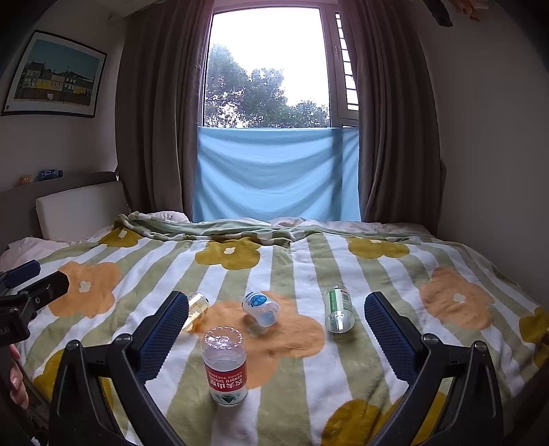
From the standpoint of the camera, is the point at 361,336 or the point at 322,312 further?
the point at 322,312

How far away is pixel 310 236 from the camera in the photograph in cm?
84.5

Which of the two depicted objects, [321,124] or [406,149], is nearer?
[406,149]

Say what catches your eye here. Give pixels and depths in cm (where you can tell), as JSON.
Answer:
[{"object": "red-labelled clear bottle", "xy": [225, 371]}, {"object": "sky-blue cloth", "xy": [278, 175], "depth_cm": 128.3}, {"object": "blanket", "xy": [343, 377], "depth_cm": 27.5}]

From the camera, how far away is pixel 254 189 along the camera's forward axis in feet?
4.292

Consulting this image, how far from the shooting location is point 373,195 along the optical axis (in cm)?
111.1

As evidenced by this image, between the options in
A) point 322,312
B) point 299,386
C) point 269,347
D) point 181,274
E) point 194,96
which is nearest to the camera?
point 299,386

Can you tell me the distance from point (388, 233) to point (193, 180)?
3.765ft

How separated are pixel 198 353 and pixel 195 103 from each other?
4.084ft

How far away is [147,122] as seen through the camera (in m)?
0.976

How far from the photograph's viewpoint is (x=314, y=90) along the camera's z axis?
1153mm

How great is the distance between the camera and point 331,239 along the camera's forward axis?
79.9cm

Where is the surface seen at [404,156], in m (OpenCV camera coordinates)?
(0.770, -0.461, 1.023)

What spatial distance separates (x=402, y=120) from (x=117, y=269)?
61.54 inches

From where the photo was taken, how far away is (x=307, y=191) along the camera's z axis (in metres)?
1.307

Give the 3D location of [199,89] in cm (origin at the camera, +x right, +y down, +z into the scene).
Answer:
(-45.5, -87.5, 99.2)

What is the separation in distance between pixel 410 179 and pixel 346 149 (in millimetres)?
460

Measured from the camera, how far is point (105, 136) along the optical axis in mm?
942
